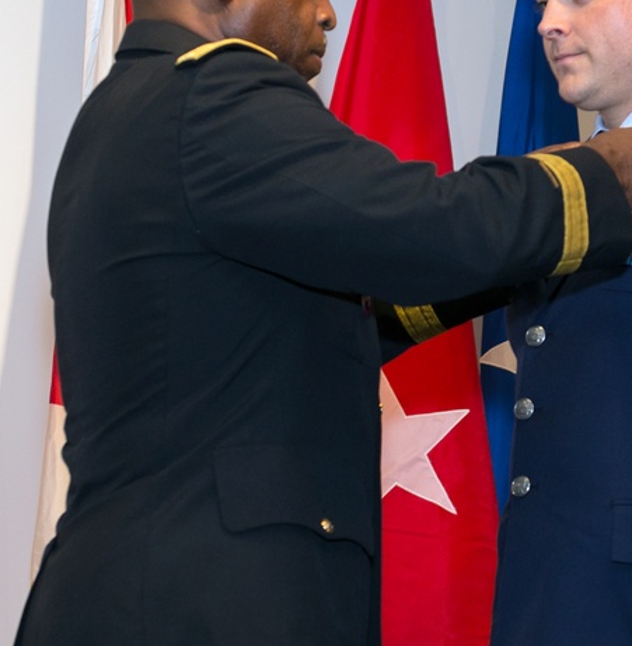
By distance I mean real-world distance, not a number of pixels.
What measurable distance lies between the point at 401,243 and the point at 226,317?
0.62ft

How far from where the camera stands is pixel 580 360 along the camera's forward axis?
204 centimetres

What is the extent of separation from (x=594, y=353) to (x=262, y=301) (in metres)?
0.50

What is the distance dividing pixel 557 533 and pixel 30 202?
1.57 metres

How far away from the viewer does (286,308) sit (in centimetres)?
172

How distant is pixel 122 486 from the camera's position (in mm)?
1707

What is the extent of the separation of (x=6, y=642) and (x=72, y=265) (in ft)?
5.14

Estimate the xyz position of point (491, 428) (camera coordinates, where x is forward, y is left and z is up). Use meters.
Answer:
(3.28, -0.34, -0.20)

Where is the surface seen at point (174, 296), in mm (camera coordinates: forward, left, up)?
(1702, 139, 26)

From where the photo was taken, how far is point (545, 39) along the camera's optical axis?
2251 millimetres

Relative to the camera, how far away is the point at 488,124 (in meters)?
3.63

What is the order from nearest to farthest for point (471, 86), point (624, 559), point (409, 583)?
point (624, 559) < point (409, 583) < point (471, 86)

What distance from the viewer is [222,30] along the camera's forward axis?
6.13 ft

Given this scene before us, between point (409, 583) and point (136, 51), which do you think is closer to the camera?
point (136, 51)

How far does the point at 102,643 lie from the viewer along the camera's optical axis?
165 cm

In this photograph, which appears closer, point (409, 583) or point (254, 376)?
point (254, 376)

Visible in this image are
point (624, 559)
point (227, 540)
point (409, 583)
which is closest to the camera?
point (227, 540)

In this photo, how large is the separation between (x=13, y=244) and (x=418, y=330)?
1.35m

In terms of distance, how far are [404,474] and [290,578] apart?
150 cm

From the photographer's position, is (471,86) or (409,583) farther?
(471,86)

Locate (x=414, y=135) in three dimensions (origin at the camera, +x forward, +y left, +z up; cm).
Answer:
(323, -19, 36)

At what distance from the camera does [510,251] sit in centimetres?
170

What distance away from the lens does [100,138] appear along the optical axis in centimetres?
182
